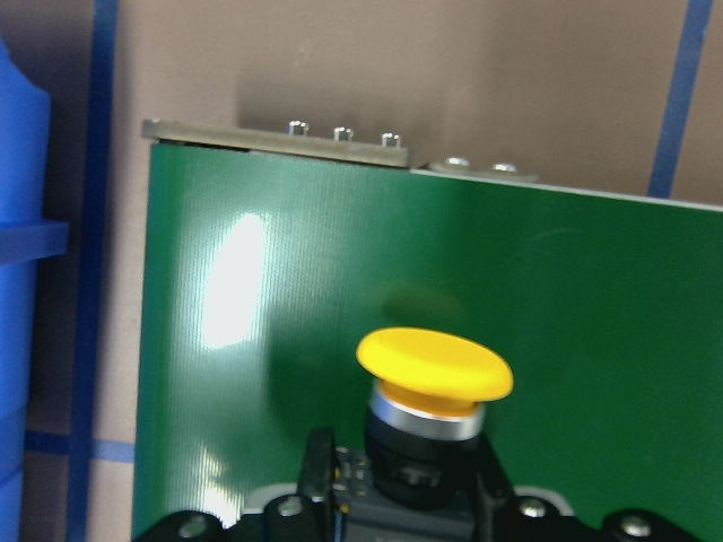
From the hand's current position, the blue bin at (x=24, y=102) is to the left.
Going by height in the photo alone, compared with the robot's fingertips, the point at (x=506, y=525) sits lower.
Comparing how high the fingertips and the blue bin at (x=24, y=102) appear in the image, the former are lower.
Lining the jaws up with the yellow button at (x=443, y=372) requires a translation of 9 millimeters to the right and 32 millimeters up.
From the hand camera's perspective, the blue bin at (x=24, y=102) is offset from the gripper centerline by 116 millimeters up.
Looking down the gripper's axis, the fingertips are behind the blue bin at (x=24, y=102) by 41 millimeters.
